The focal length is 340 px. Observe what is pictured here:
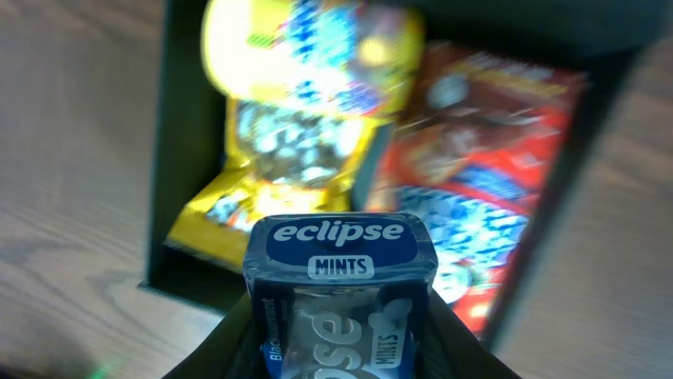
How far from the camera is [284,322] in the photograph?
2.71 inches

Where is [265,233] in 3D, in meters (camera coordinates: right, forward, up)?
(-0.015, 0.074, -0.010)

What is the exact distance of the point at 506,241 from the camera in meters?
0.154

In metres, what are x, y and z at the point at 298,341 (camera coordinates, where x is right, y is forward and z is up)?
(-0.007, 0.071, -0.032)

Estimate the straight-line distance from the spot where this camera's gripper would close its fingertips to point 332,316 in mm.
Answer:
29

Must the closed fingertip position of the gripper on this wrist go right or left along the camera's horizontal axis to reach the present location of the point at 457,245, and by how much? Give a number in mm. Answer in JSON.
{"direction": "right", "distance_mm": 57}

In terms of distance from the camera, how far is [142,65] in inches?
9.58

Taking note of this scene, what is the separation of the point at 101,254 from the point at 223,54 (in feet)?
0.809

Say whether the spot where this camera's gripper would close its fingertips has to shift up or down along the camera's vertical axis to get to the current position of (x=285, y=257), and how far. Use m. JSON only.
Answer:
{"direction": "up", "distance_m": 0.021}

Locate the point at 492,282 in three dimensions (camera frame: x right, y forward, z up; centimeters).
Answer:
(7.4, 15.8, -4.4)

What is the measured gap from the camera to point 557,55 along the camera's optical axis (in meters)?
0.141

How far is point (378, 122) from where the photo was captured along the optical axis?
0.166 metres

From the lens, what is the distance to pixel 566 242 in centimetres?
22.4

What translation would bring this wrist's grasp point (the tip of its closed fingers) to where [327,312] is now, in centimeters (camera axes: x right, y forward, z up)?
(-0.1, -2.8, 1.1)

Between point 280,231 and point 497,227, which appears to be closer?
point 280,231

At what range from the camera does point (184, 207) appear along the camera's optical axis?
0.212 m

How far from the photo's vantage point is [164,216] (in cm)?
19.3

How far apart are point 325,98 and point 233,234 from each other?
0.382 ft

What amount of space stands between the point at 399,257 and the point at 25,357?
1.552 ft

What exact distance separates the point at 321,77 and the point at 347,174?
7.1 centimetres

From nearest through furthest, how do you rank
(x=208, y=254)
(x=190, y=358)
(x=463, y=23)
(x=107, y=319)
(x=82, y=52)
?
(x=190, y=358) < (x=463, y=23) < (x=208, y=254) < (x=82, y=52) < (x=107, y=319)

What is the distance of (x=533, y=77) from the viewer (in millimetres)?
139

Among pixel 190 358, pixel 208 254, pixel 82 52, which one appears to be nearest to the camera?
pixel 190 358

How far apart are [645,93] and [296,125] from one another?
201mm

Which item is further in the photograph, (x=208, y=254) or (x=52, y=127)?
(x=52, y=127)

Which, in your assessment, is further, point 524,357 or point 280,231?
point 524,357
